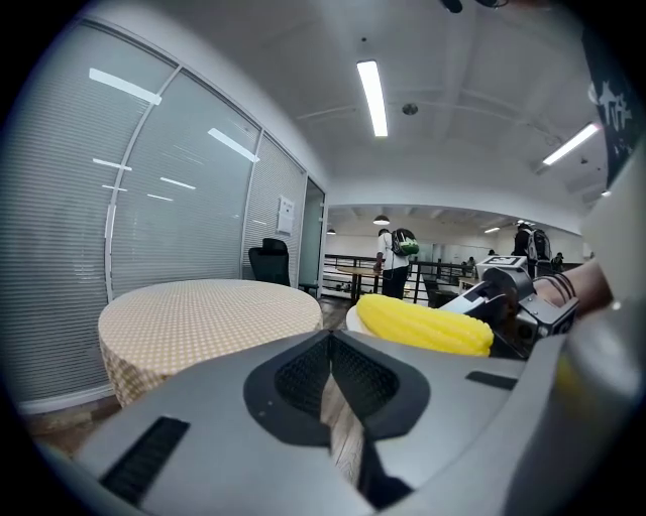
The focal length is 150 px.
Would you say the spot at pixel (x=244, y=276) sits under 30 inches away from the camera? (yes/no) no
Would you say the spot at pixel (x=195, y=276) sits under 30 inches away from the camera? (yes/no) no
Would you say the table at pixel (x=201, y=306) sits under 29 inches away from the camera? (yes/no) yes
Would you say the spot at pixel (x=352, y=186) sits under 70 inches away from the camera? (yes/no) no
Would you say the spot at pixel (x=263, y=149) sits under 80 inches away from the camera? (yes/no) yes
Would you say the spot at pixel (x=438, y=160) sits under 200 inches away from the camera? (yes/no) yes
